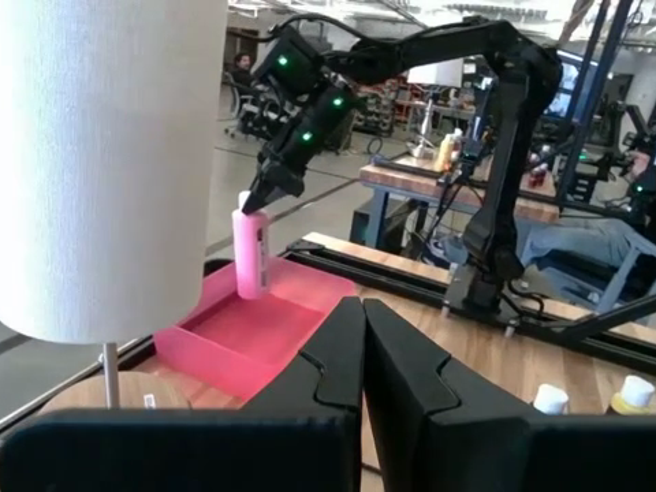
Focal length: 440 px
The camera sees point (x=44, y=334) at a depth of 0.290 m.
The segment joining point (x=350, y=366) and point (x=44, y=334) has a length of 0.295 m.
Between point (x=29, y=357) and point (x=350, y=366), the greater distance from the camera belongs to point (x=29, y=357).
